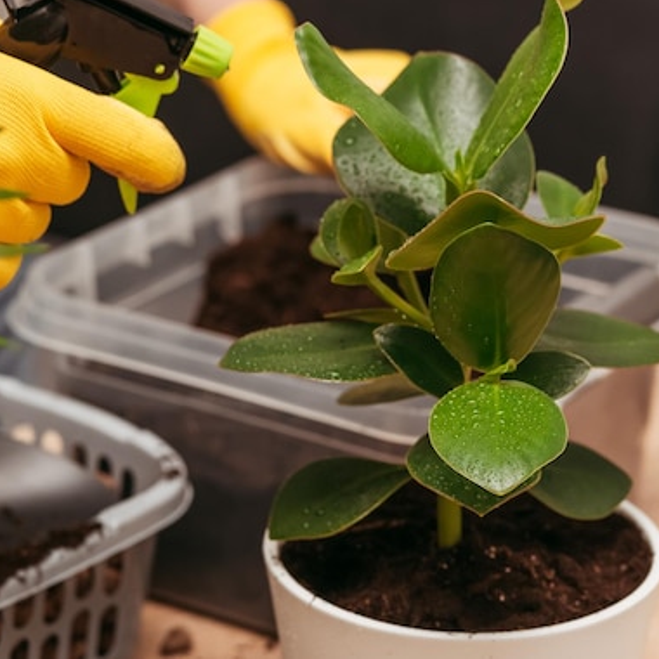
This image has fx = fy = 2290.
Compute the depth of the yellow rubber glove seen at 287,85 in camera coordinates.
1252 millimetres.
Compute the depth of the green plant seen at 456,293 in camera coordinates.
852 millimetres.
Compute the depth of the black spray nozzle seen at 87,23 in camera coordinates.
885 millimetres.
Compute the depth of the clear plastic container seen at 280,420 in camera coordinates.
1041 millimetres.
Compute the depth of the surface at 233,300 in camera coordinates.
1178 millimetres.
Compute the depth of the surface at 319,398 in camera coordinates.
1026 millimetres.
